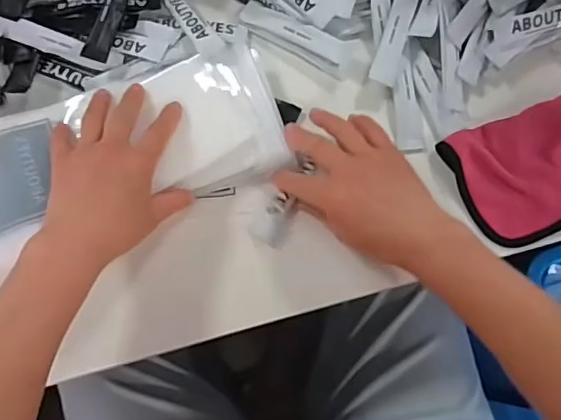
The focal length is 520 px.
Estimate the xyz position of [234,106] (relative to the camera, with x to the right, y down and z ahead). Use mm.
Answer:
(-41, -92, 453)

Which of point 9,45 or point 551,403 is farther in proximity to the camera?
point 9,45

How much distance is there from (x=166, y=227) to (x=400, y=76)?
0.844 ft

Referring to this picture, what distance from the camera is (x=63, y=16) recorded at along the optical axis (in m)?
0.475

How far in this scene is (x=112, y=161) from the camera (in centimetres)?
38.8

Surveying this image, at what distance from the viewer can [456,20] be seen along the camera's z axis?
0.485m

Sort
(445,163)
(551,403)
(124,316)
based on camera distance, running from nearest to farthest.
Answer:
1. (551,403)
2. (124,316)
3. (445,163)

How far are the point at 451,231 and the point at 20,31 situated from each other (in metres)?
0.416

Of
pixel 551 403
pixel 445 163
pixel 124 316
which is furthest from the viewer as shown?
pixel 445 163

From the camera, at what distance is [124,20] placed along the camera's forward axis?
47.8 centimetres

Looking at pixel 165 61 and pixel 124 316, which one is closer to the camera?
pixel 124 316

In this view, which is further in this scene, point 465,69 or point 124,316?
point 465,69

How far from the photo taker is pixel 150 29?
1.581 feet

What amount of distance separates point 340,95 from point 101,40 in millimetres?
229

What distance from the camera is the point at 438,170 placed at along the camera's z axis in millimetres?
473

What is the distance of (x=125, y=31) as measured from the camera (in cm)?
47.6

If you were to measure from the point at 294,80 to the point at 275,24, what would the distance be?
5.8 cm

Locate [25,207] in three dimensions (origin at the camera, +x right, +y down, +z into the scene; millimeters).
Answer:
(-208, -2, 418)

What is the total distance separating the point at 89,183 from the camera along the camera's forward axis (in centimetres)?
37.3

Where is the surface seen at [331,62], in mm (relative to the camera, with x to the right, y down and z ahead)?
(49, -144, 494)

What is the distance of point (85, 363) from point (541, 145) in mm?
423

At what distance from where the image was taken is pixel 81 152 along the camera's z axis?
0.392 metres

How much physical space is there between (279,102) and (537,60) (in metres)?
0.257
